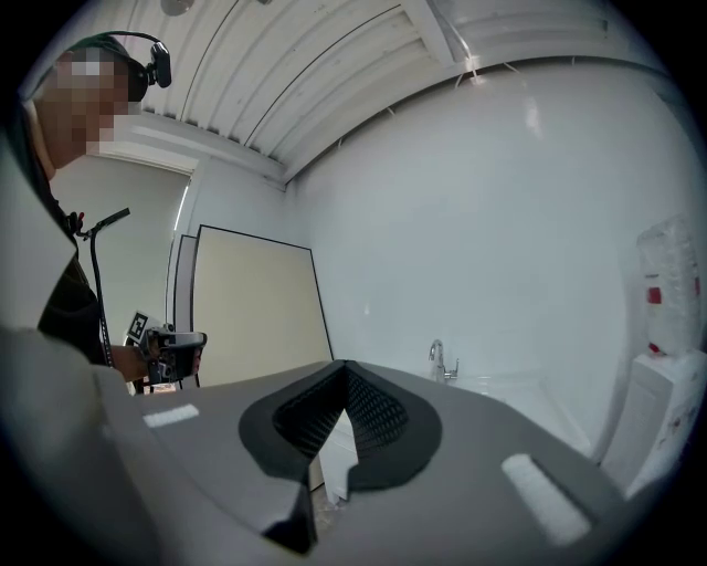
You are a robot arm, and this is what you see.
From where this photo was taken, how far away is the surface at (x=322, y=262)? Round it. around 141 cm
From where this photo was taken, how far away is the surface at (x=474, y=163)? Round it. around 71 cm
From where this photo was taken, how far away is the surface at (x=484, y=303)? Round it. around 68 cm
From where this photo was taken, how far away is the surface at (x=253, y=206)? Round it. around 153 cm
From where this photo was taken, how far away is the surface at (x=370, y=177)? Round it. around 117 cm
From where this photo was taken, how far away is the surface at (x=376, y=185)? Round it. around 113 cm
